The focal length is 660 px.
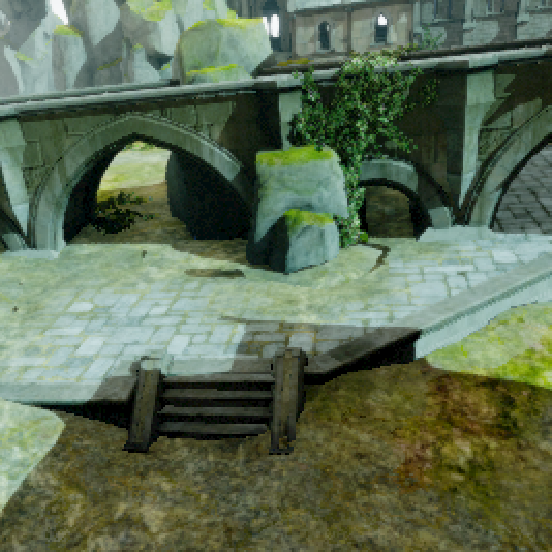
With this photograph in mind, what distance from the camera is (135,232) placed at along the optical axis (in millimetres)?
24515

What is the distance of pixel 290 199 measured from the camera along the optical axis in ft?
65.1

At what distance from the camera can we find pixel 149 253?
22.4 meters

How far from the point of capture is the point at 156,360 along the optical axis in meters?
14.1

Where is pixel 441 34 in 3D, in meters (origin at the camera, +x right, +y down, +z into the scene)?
(12.01, -17.56, 53.69)

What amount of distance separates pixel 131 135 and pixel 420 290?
10302 millimetres

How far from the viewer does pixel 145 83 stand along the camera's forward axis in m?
24.2

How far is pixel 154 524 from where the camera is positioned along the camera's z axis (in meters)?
10.9

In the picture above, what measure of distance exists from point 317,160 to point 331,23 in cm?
3346

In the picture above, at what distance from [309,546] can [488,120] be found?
14135mm

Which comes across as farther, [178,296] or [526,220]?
[526,220]

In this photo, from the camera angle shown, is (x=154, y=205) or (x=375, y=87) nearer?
(x=375, y=87)

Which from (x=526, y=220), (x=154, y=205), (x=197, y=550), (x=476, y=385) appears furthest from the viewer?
(x=154, y=205)

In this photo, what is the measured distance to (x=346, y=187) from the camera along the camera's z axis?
813 inches

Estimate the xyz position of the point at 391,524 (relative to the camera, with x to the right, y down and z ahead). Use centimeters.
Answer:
(193, 422, 1091)

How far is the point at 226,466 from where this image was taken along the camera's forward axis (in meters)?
12.4

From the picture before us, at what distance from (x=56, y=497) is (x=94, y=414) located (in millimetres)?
2482

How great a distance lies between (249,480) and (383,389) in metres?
3.84

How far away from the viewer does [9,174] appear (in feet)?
72.1

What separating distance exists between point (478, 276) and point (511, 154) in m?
4.30

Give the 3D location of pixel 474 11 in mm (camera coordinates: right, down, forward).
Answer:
(14268, -18969, 53424)

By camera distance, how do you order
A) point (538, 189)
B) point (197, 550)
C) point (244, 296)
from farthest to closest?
point (538, 189) > point (244, 296) > point (197, 550)

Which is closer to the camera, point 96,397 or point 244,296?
point 96,397
